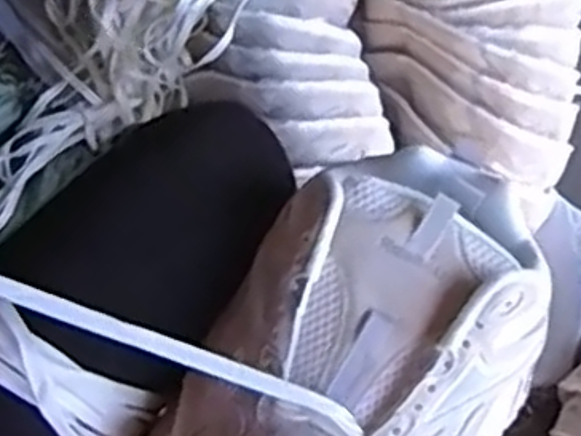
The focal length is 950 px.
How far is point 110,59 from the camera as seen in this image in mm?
919

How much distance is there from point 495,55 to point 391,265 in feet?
1.737

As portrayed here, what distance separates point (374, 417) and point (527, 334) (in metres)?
0.082

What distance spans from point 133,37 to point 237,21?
105mm

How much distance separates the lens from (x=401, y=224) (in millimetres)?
428

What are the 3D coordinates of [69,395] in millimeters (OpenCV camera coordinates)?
(-103, 83, 435)

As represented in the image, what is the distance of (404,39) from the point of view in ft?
3.179

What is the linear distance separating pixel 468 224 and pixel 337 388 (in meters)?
0.094

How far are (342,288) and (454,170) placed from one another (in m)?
0.084

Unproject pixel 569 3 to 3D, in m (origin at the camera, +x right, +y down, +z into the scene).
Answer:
(0.259, -0.201, 0.944)

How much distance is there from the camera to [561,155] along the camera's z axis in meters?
0.957

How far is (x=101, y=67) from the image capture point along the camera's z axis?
0.937 meters

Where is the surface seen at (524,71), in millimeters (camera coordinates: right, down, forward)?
(210, -134, 908)

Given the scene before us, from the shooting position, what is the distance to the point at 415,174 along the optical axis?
0.459 metres

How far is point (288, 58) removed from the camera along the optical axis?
85.5 cm

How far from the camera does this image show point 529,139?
0.918 meters

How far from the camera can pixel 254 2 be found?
34.24 inches

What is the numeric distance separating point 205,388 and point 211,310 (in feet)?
0.132
